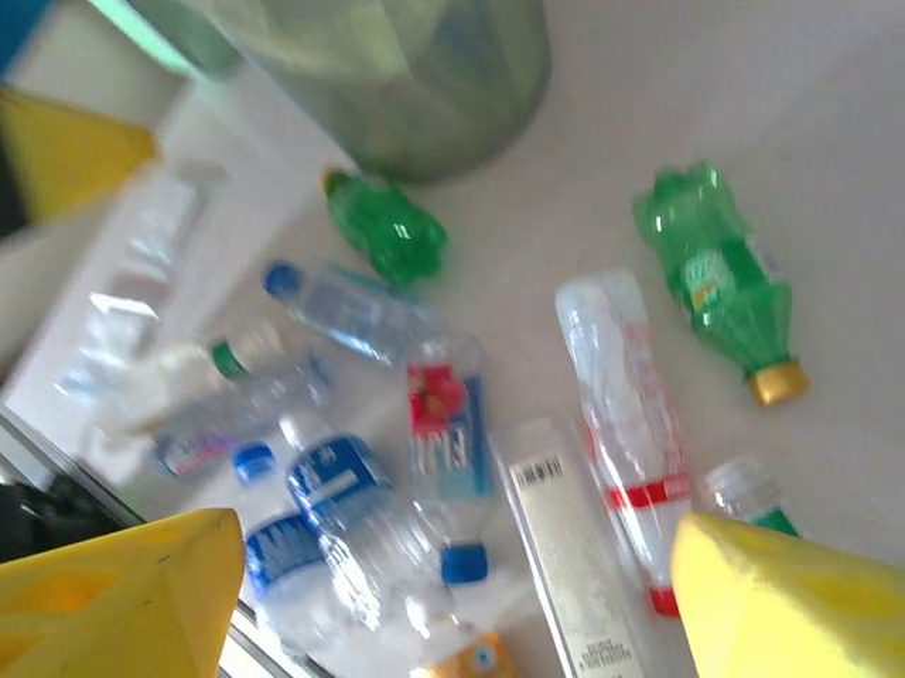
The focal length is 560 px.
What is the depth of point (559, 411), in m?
0.393
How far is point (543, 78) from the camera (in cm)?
47.1
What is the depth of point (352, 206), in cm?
44.0
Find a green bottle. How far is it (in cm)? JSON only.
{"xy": [724, 278], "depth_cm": 32.1}
